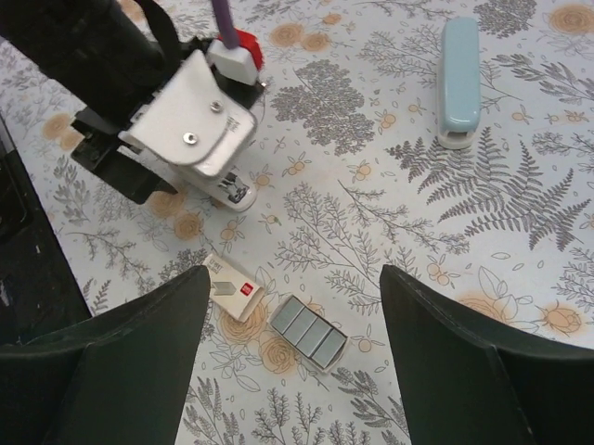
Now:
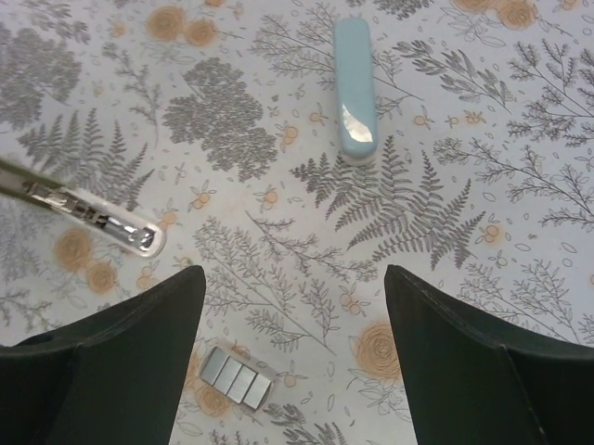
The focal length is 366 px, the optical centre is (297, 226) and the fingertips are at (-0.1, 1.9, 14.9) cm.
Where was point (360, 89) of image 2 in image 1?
[466, 75]
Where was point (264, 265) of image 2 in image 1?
[350, 229]
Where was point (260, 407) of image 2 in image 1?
[329, 367]
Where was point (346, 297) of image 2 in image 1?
[434, 266]
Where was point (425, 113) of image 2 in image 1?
[524, 111]
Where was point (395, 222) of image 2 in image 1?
[491, 201]
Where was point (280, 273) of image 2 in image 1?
[366, 237]
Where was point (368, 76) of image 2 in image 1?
[475, 65]
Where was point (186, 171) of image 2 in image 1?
[285, 143]
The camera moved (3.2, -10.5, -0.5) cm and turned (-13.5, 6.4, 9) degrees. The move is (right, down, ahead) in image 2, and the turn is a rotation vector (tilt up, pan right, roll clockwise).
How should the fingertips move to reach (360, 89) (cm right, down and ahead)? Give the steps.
Same point in image 1: (466, 75)
Lens distortion: small
Corrected for the turn = (466, 75) rotated by (13.5, -6.4, -9) degrees = (404, -55)
Disparity in y = -55 - 89 = -144 px
Pixels from centre = -55 - 226 = -281 px
Depth = (focal length * move down - pixels from centre * move ahead) / disparity = (366 * (-10.5) - (-281) * (-0.5)) / (-144) = (-3843 - 140.5) / (-144) = -3983.5 / (-144) = 27.7 cm
Right of the camera = (x - centre x) * depth / focal length = (360 - 297) * 27.7 / 366 = 4.8 cm
Down from the camera = (y - centre y) * depth / focal length = (89 - 226) * 27.7 / 366 = -10.4 cm
From the fingertips = (right, down, depth) - fingertips = (4.8, -10.4, 27.7) - (-0.1, 1.9, 14.9) = (4.9, -12.3, 12.8) cm
Between the fingers? no
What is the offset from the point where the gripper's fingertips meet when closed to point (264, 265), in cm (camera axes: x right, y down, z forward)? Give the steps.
Same point in image 1: (350, 229)
Lens distortion: small
Corrected for the turn = (350, 229) rotated by (13.5, -6.4, -9) degrees = (303, 137)
Disparity in y = 137 - 265 = -128 px
Pixels from centre = 137 - 226 = -89 px
Depth = (focal length * move down - pixels from centre * move ahead) / disparity = (366 * (-10.5) - (-89) * (-0.5)) / (-128) = (-3843 - 44.5) / (-128) = -3887.5 / (-128) = 30.4 cm
Right of the camera = (x - centre x) * depth / focal length = (264 - 297) * 30.4 / 366 = -2.7 cm
Down from the camera = (y - centre y) * depth / focal length = (265 - 226) * 30.4 / 366 = 3.2 cm
From the fingertips = (right, down, depth) - fingertips = (-2.7, 3.2, 30.4) - (-0.1, 1.9, 14.9) = (-2.6, 1.3, 15.5) cm
Between the fingers? no
